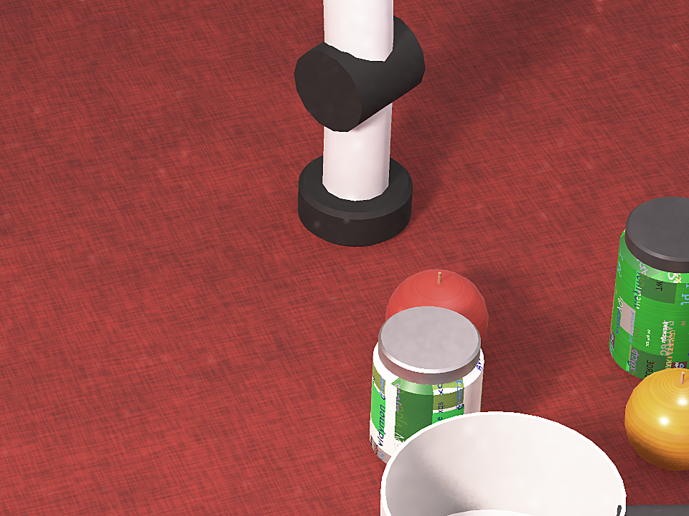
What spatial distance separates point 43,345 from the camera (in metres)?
2.481

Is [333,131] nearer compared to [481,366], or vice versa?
[481,366]

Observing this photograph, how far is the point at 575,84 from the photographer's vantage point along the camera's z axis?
2765 mm

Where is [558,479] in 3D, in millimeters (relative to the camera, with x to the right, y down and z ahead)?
(153, 159, 2310)

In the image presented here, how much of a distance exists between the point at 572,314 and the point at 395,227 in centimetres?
16.5

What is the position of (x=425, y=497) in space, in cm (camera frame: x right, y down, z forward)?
(5.8, 17.3, 231.5)

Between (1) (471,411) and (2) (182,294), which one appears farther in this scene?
(2) (182,294)

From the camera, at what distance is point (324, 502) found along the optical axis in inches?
92.63

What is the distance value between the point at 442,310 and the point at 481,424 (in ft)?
0.356

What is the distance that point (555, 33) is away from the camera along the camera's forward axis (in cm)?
282.5

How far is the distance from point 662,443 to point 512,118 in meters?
0.463

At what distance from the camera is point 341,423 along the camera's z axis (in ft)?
7.942

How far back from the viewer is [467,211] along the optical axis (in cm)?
262.4

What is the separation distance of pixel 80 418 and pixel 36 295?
0.150 meters

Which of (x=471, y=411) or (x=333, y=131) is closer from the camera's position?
(x=471, y=411)

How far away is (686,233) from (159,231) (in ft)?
1.461

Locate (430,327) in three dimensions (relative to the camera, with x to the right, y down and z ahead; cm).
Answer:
(6.3, 5.1, 234.8)

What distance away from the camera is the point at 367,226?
2.568m

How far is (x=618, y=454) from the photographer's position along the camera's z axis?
2.402 m

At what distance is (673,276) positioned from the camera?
94.28 inches

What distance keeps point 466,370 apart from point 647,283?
171mm
